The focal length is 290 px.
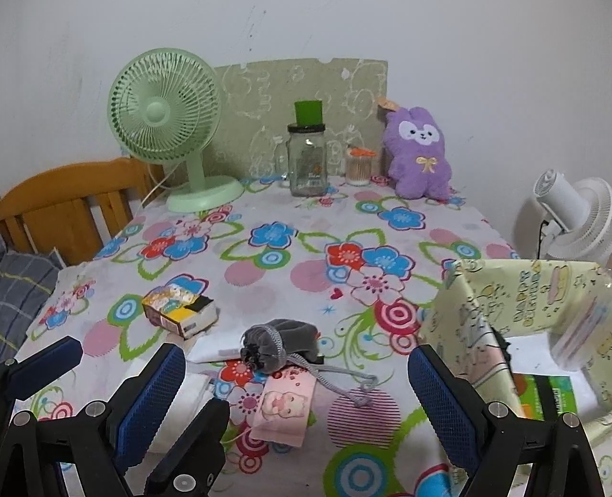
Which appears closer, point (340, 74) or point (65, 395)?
point (65, 395)

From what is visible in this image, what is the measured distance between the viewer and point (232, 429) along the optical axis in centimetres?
19.3

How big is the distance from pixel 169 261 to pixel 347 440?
345mm

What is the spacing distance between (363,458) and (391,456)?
2.1cm

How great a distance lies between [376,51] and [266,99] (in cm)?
27.6

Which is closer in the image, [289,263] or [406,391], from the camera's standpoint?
[406,391]

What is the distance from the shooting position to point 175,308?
268 millimetres

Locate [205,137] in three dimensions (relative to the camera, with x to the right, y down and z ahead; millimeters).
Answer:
(-174, -199, 472)

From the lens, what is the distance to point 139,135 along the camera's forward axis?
426 mm

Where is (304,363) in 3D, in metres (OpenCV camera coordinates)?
(-0.001, 0.092, 0.224)

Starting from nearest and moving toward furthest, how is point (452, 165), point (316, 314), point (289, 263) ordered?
point (316, 314), point (289, 263), point (452, 165)

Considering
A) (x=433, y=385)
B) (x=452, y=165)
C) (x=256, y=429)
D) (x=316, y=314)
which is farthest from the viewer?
(x=452, y=165)

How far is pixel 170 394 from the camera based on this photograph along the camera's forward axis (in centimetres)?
8.9

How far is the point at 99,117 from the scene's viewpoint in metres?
0.600

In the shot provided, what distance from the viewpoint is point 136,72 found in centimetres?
36.9

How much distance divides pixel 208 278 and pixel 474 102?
0.712 m

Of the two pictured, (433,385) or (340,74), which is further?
(340,74)

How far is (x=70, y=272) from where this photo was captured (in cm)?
57.5

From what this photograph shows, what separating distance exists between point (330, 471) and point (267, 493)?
0.155 ft

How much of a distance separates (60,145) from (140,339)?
0.793 m

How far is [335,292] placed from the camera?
1.082ft

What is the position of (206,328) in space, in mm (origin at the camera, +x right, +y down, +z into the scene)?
(-104, 83, 287)

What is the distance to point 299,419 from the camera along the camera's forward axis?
7.48 inches
